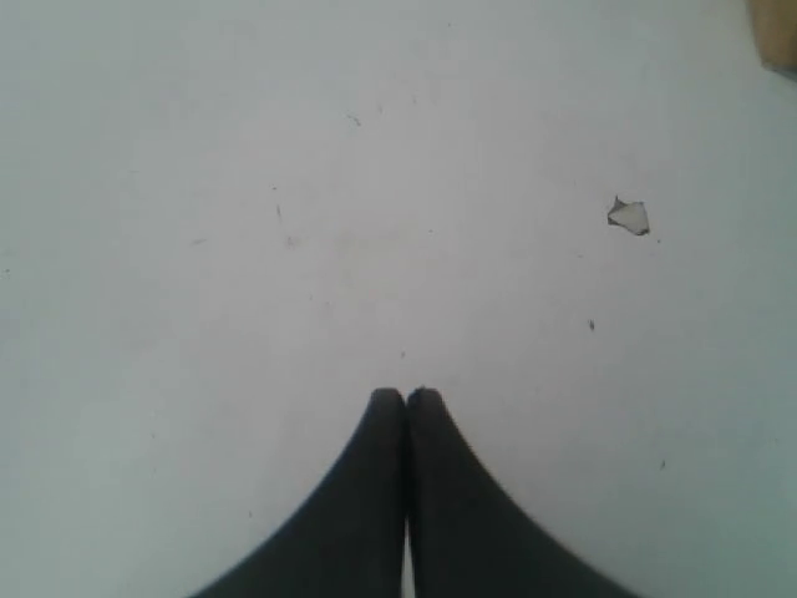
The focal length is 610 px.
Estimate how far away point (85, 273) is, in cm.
22.6
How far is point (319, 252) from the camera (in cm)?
24.9
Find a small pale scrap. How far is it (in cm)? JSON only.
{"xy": [629, 217], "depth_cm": 29.0}
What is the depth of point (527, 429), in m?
0.221
